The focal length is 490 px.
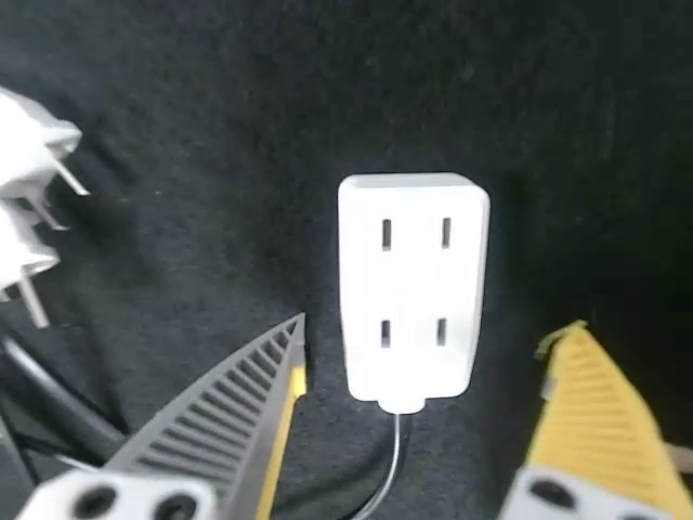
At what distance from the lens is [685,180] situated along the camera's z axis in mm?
109

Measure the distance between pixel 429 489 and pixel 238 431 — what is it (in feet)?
0.259

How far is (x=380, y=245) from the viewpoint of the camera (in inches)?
4.29

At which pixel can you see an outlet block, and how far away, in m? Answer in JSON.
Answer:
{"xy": [412, 250], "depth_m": 0.108}

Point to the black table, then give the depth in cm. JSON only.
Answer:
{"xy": [217, 64], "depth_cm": 11.7}

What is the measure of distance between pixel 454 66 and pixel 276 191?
0.166 feet

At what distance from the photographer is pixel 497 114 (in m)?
0.111

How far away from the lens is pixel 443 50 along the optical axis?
0.109 meters

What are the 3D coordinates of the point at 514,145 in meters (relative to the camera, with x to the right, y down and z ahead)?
(0.041, -0.025, 0.112)

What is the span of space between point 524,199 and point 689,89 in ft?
0.130

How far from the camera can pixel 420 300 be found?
112 millimetres

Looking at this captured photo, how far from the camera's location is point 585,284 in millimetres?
119

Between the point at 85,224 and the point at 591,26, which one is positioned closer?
the point at 591,26

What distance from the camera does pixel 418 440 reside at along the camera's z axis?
139 millimetres

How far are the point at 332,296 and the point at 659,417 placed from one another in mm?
90

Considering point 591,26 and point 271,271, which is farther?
point 271,271

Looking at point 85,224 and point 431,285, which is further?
point 85,224

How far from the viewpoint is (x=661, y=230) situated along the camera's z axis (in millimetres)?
113

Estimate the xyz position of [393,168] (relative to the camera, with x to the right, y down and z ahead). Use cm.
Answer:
(1.4, -2.0, 11.8)
